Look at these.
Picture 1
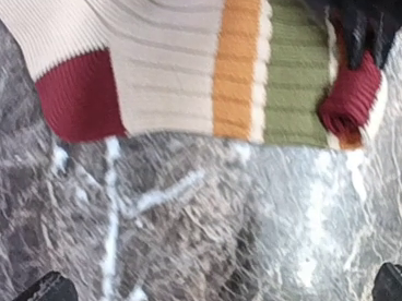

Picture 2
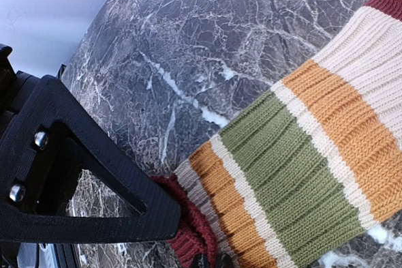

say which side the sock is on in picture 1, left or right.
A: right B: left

B

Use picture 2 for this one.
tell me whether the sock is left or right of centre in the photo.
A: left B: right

B

